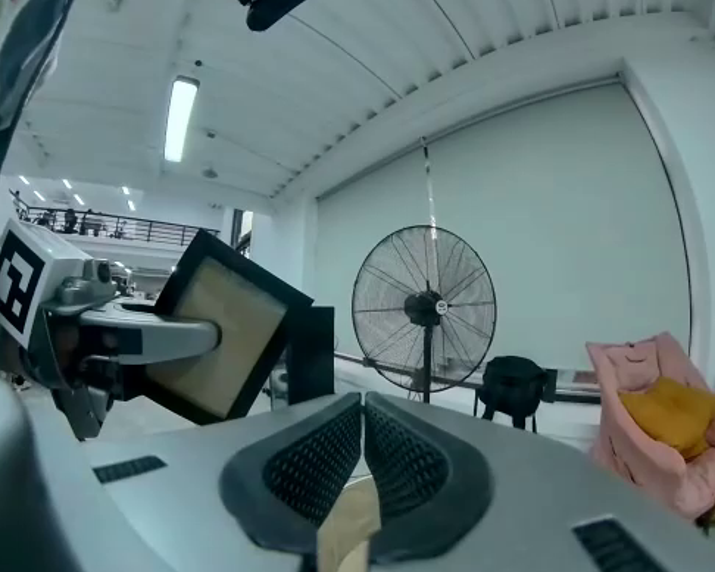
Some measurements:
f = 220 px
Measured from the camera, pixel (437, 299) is 39.6 inches away.
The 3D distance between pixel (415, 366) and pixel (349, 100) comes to 89.9 inches.
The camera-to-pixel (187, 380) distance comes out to 5.9 inches.
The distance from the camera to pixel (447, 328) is 39.1 inches.
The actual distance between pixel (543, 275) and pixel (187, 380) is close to 66.1 inches.
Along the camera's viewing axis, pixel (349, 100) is 68.9 inches out.
